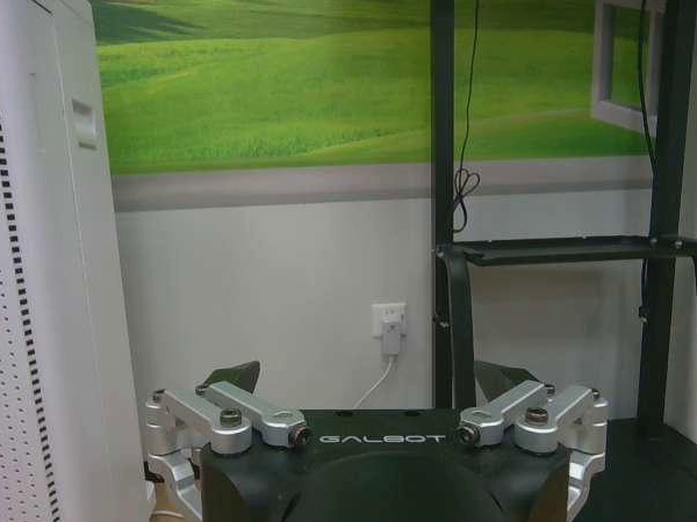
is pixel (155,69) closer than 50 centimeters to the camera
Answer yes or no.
No.
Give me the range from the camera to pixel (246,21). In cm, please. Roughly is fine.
101 centimeters.
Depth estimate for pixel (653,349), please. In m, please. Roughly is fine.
1.09 meters.
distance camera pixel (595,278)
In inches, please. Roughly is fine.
47 inches.
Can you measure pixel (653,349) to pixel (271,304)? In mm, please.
927 millimeters.
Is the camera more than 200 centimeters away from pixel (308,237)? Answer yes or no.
No.
